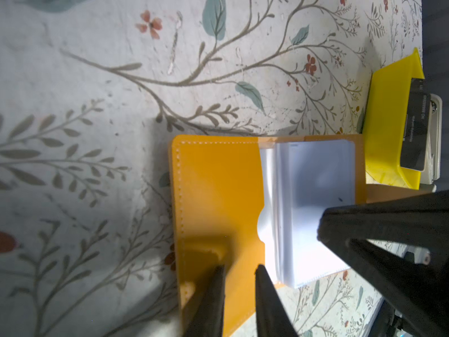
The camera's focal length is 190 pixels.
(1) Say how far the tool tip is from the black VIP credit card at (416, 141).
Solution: 23.0 centimetres
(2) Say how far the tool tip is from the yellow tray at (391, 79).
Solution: 24.9 centimetres
